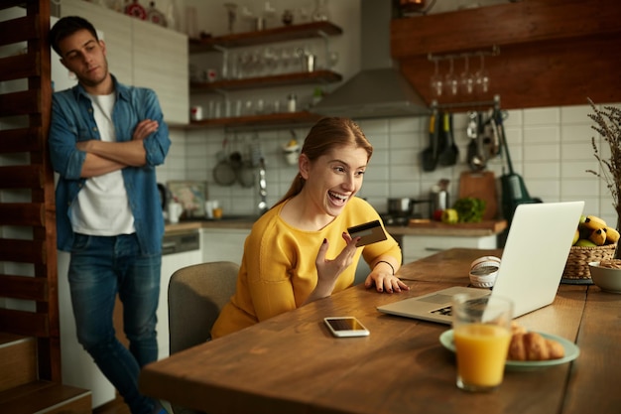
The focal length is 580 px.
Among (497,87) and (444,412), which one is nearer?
(444,412)

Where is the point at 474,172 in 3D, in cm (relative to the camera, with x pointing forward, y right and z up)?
(355, 101, 21)

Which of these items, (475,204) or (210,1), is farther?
(210,1)

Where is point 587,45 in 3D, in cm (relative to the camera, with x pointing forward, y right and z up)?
(331, 158, 92)

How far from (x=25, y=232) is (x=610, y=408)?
232 centimetres

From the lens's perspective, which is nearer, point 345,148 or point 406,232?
point 345,148

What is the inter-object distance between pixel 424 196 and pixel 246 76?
1546 millimetres

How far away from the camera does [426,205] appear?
12.2 ft

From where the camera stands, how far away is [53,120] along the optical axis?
2227 mm

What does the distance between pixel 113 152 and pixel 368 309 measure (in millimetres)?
1420

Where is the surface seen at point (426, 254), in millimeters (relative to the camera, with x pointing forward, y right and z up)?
(3125, 623, -257)

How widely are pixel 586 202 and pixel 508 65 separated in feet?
3.07

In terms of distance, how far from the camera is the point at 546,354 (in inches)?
32.3

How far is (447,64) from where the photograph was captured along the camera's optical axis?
3.68 metres

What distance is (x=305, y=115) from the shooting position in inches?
149

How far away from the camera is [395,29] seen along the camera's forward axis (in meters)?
3.63

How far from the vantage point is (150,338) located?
2.41 meters

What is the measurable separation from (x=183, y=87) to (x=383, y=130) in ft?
4.53

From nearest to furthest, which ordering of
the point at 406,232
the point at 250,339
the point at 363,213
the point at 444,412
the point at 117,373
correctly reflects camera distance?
the point at 444,412 → the point at 250,339 → the point at 363,213 → the point at 117,373 → the point at 406,232

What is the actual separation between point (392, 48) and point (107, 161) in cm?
208

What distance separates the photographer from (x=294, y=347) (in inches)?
36.6

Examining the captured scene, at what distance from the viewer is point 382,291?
1427 millimetres

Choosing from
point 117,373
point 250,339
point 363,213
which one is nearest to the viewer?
point 250,339
